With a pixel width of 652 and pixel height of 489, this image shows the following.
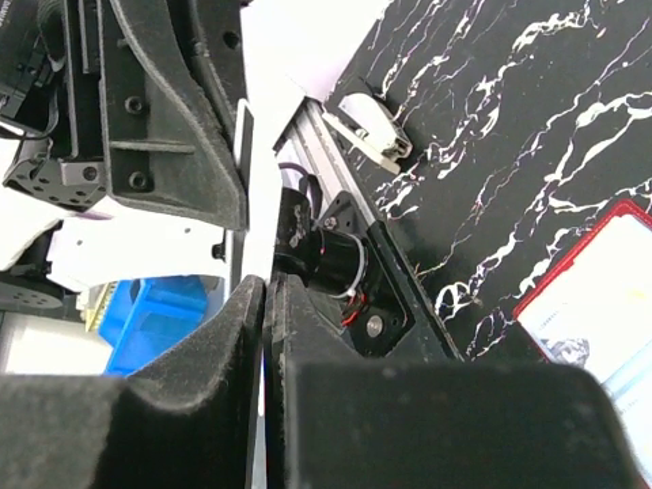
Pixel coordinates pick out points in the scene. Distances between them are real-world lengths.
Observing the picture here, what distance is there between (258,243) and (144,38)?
8.7 cm

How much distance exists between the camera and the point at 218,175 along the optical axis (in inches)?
6.62

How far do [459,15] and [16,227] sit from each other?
446mm

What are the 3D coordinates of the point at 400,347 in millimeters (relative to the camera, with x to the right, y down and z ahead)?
(63, 88, 466)

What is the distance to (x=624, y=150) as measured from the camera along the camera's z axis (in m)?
0.345

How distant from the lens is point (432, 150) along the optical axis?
499 mm

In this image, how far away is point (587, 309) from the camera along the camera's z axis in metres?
0.327

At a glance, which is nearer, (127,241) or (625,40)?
(625,40)

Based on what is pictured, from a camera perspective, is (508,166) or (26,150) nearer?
(26,150)

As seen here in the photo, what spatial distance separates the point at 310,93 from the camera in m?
0.729

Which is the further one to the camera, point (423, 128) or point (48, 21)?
point (423, 128)

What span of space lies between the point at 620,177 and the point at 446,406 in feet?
1.183

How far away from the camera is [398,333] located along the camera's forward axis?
18.30 inches

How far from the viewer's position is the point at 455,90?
0.494 meters

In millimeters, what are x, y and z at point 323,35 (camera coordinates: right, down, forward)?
(-3, -266, 672)

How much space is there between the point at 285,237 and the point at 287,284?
313 mm

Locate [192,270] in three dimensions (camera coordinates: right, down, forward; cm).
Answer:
(-11.9, 2.3, 47.0)

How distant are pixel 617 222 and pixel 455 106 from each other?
0.667ft

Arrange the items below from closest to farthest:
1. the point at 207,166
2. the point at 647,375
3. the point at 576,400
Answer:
1. the point at 576,400
2. the point at 207,166
3. the point at 647,375

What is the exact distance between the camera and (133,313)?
0.788m

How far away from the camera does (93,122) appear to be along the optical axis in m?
0.215

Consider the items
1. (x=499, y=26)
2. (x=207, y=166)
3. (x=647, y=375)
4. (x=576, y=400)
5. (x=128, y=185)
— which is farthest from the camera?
(x=499, y=26)

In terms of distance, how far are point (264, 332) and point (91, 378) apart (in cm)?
6.9
